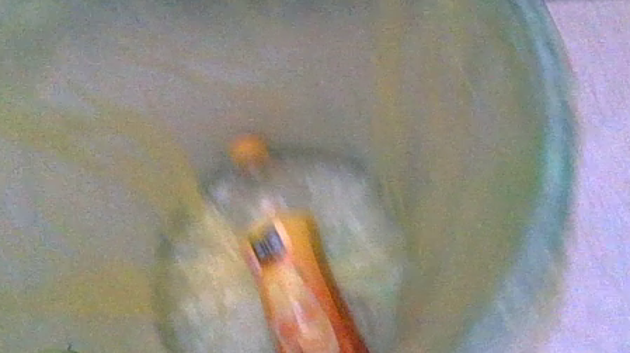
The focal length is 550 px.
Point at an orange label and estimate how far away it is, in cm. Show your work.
Location: (317, 339)
Edge pixels: (266, 314), (335, 286)
Apparent size = sqrt((335 - 266)^2 + (314 - 286)^2) = 74 px
Real size ≈ 5.0 cm
Distance from the camera = focal length * real size / apparent size = 550 * 5.0 / 74 = 37.2 cm
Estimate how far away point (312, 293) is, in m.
0.370
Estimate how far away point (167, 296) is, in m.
0.421
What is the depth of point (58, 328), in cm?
27.3
